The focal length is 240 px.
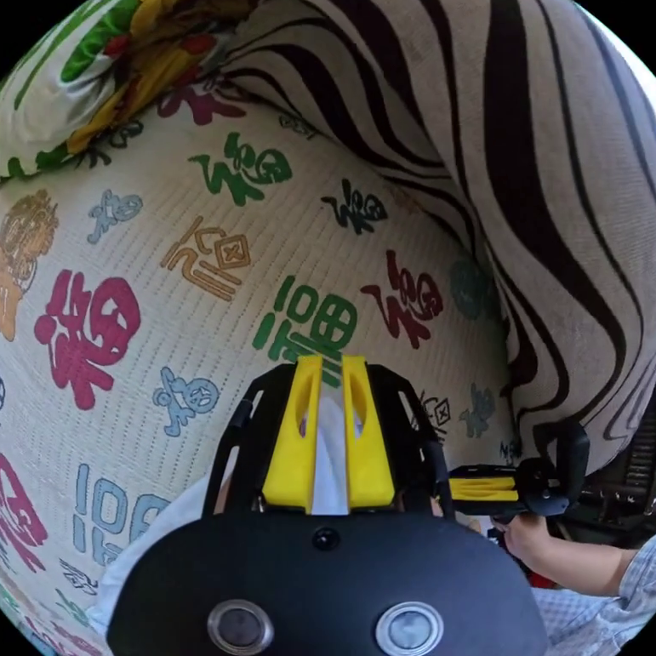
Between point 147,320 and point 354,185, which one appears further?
point 354,185

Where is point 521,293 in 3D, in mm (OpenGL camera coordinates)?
(172, 35, -172)

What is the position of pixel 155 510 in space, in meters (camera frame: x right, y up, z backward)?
(-0.165, -0.164, -0.145)

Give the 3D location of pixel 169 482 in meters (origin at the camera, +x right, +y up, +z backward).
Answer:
(-0.146, -0.134, -0.159)

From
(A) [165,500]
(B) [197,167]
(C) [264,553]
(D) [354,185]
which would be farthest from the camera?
(D) [354,185]

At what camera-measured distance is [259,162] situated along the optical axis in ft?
0.82

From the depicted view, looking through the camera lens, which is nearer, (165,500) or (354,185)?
(165,500)

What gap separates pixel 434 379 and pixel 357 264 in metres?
0.18

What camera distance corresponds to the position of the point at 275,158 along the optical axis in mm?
260

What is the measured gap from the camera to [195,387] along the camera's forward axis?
189 mm

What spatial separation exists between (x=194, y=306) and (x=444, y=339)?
0.31 meters

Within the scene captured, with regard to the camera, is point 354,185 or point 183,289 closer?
point 183,289

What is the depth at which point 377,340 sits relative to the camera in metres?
0.27

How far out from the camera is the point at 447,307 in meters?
0.33

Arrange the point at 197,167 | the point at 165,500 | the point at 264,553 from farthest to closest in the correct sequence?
the point at 197,167
the point at 165,500
the point at 264,553

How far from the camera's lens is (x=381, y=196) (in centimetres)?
31.9

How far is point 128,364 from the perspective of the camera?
0.17 meters

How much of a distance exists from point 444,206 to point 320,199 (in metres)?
0.19

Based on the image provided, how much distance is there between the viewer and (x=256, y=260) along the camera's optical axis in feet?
0.76

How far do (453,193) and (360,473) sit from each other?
36.4 cm

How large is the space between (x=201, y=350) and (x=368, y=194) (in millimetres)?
291

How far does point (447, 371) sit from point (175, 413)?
0.33 meters

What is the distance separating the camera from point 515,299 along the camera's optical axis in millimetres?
186
